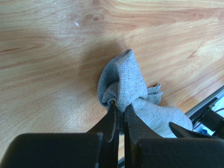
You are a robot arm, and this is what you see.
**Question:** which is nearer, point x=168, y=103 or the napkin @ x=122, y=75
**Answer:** the napkin @ x=122, y=75

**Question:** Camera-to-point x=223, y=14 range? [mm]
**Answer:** 229 millimetres

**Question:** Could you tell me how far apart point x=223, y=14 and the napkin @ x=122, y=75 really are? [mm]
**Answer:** 225 millimetres

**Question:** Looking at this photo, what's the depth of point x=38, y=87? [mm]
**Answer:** 115 millimetres

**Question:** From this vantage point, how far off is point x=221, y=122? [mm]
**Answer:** 460 millimetres

